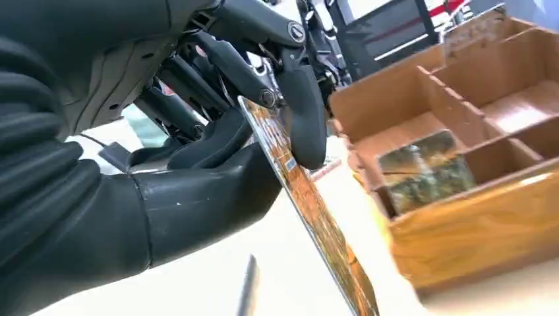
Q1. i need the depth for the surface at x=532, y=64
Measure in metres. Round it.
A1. 0.26

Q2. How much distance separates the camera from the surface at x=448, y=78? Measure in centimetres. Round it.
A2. 27

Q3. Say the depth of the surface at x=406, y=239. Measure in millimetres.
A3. 177

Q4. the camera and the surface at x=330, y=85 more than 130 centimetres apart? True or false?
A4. True.

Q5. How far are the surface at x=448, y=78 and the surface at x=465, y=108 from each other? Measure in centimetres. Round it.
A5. 6

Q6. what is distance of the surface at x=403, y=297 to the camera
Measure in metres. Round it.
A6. 0.21

